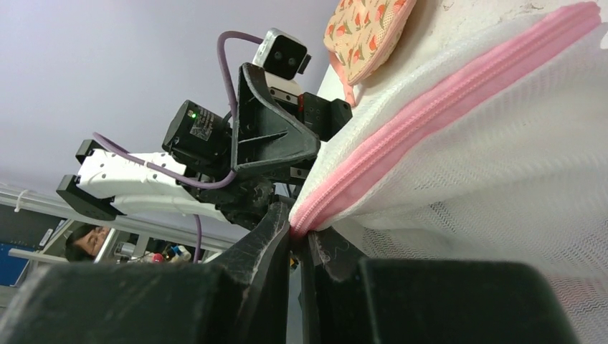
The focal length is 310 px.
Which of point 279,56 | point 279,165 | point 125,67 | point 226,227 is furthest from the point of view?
point 226,227

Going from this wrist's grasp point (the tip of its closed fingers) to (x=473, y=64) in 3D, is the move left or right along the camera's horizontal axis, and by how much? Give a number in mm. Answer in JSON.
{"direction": "right", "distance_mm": 60}

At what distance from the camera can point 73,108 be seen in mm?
677

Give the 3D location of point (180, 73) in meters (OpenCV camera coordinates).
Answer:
(-0.273, -0.221, 0.698)

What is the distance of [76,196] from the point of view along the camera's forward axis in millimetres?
457

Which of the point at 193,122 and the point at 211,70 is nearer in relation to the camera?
the point at 193,122

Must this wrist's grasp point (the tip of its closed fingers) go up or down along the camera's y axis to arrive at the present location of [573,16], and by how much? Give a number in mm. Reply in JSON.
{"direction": "up", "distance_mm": 68}

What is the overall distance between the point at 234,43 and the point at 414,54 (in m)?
0.44

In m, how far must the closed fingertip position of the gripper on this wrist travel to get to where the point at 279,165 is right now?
0.10

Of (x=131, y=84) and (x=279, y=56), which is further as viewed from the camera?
(x=131, y=84)

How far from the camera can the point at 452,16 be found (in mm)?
358

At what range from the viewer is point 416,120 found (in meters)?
0.10

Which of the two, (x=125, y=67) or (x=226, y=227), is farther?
(x=226, y=227)

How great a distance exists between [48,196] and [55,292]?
895mm

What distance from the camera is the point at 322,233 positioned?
4.06 inches

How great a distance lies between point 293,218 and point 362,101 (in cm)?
42.7

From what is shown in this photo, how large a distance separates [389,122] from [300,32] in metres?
0.69

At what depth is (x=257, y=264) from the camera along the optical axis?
0.08m

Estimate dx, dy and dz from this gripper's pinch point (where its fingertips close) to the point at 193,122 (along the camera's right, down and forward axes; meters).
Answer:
(-0.111, -0.070, 0.178)

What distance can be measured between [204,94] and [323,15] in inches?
13.03

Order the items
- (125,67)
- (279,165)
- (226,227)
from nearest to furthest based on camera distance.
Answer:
(279,165) < (125,67) < (226,227)

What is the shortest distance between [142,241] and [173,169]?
636mm

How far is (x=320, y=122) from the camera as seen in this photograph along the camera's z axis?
337 millimetres

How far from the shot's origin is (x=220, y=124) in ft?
1.15

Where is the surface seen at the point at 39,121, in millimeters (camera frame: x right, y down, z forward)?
(-575, -110, 672)

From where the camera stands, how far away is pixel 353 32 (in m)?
0.52

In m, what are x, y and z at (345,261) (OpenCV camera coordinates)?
(0.011, 0.023, 0.079)
